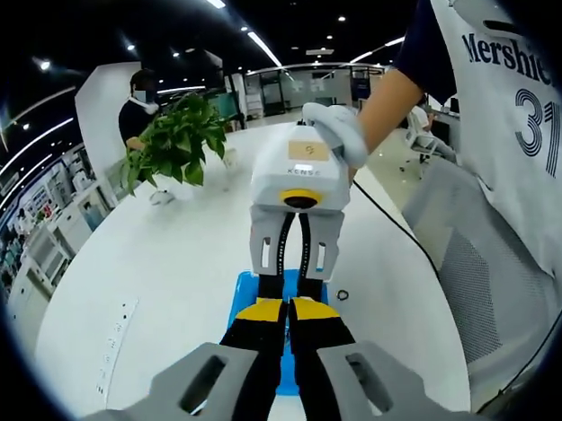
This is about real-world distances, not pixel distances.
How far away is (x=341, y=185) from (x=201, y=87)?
6.401 m

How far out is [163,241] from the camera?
43.7cm

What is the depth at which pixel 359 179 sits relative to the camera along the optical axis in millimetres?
543

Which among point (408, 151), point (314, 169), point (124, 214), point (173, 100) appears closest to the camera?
point (314, 169)

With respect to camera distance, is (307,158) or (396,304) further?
(396,304)

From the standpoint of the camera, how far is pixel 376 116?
22.6 cm

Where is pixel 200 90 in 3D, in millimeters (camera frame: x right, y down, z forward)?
(-2493, -3734, 4638)

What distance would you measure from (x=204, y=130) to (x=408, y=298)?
1.996ft

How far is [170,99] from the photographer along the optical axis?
14.679 ft

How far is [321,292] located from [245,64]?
6.751 meters

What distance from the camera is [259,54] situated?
165.74 inches

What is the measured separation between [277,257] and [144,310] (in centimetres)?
32.2

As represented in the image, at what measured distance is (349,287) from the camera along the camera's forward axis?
0.876 ft

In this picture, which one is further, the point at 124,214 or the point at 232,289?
the point at 124,214

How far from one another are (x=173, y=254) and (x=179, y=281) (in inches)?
3.71

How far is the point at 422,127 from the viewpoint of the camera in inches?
61.45

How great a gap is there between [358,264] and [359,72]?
22.215 feet

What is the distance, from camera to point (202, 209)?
1.760ft

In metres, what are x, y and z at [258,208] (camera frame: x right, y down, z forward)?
(-0.021, -0.002, 0.177)

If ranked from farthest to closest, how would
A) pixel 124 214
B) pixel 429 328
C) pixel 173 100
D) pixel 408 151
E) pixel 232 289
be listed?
1. pixel 173 100
2. pixel 408 151
3. pixel 124 214
4. pixel 232 289
5. pixel 429 328

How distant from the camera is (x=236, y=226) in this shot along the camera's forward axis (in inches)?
17.46

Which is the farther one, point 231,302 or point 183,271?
point 183,271

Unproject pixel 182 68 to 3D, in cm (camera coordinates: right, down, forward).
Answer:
(-267.9, -382.5, 350.6)
